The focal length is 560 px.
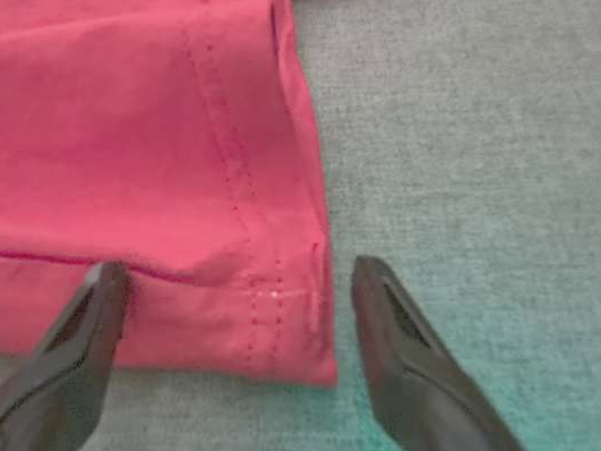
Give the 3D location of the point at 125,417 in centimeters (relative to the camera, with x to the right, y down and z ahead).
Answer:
(-3.3, 3.7, 10.2)

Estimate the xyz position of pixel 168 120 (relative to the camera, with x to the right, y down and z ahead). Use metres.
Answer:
(-0.030, -0.024, 0.123)

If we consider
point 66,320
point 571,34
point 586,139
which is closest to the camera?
point 66,320

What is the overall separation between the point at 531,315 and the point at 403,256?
26 mm

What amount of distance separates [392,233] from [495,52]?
6.3 cm

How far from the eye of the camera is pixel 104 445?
0.099 metres

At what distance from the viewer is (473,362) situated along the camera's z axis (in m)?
0.107

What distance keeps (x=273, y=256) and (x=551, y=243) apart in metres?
0.057

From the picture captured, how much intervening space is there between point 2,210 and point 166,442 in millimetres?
66

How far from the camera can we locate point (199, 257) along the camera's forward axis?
11.0cm

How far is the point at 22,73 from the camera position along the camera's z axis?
123mm

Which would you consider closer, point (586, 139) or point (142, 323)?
point (142, 323)

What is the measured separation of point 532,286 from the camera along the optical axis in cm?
11.5

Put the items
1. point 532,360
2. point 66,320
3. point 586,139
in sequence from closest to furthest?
point 66,320, point 532,360, point 586,139

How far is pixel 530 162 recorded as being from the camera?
0.131m

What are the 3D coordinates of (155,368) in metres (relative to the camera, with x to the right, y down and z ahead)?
(-0.029, 0.029, 0.109)

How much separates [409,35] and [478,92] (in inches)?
1.06

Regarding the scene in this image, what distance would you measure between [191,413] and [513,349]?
2.40 inches

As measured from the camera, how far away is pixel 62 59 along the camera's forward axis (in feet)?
0.402

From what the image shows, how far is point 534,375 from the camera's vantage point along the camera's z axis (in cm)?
10.6

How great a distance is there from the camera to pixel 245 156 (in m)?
0.123

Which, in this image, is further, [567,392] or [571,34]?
[571,34]

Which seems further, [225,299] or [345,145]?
[345,145]
